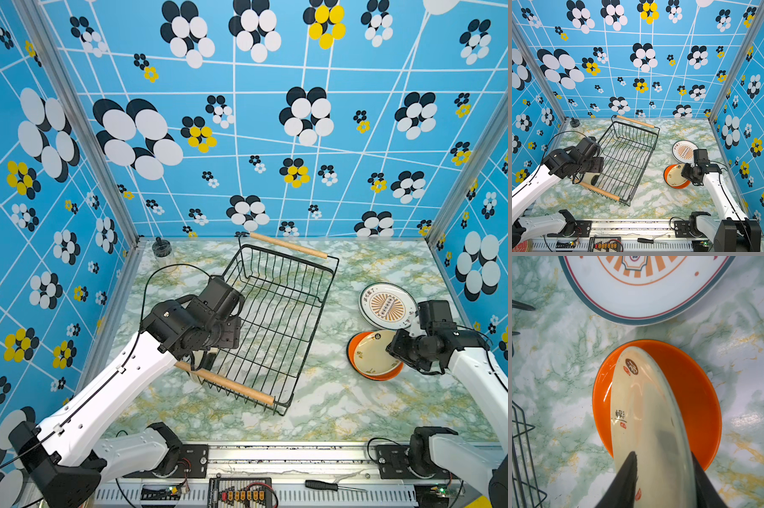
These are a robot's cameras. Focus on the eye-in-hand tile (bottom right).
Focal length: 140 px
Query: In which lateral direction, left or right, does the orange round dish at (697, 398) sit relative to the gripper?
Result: right
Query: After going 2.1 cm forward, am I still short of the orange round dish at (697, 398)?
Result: yes
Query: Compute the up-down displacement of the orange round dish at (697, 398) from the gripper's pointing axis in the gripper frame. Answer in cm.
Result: 1.3 cm up
